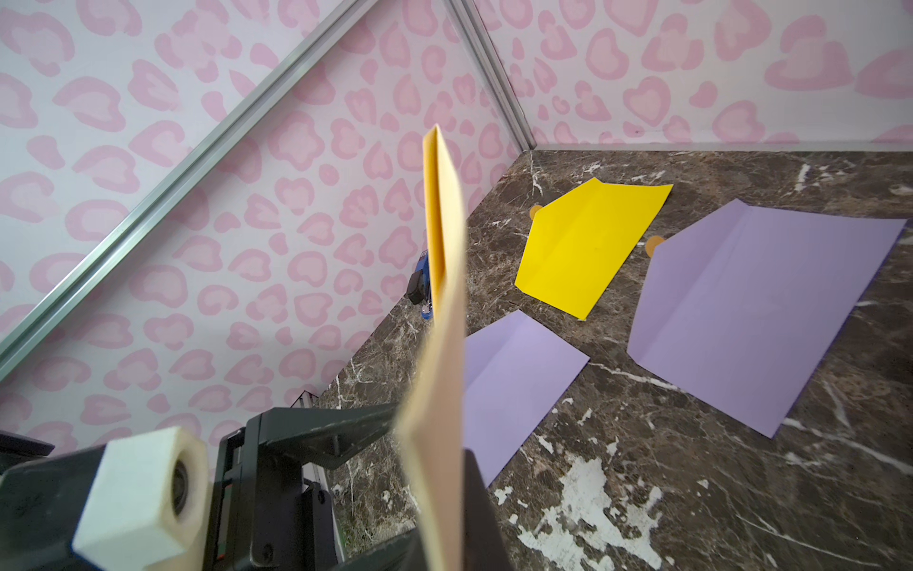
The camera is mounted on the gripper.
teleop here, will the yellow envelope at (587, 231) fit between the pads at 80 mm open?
No.
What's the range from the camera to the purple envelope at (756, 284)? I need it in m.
Roughly 0.319 m.
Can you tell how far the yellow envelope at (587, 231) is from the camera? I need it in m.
Roughly 0.482 m.
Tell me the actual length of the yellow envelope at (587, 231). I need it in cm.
Roughly 21.2 cm.
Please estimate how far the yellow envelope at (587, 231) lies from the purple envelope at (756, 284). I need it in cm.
Roughly 20.6 cm.
